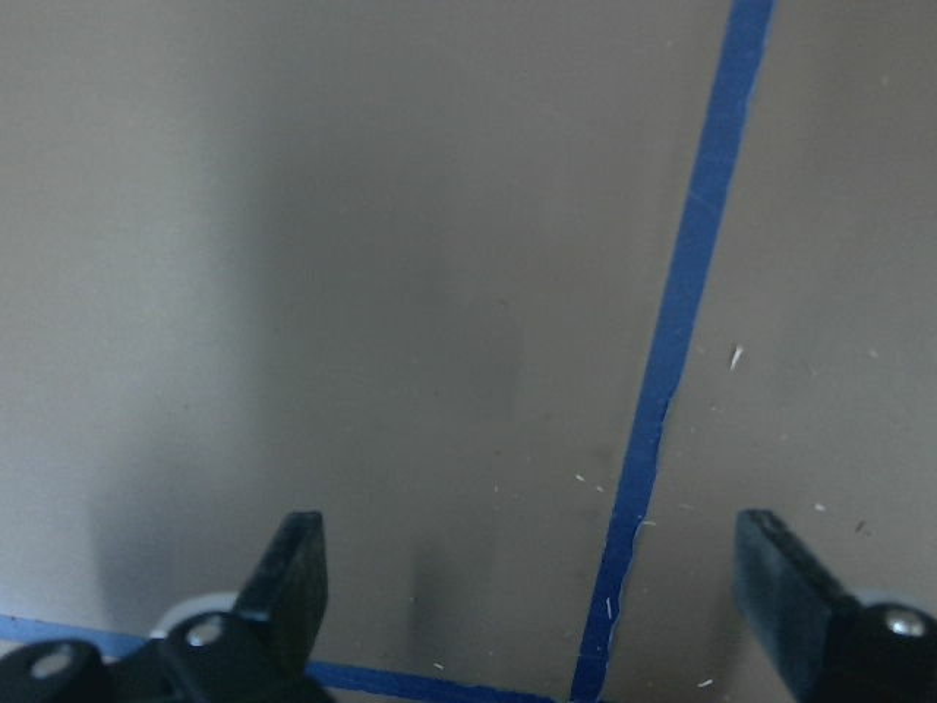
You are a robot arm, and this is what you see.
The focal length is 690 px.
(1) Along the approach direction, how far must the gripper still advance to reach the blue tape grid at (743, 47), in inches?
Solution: 0.9
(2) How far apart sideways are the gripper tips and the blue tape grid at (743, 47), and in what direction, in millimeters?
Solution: right 49
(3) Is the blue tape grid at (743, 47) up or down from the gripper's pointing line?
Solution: up
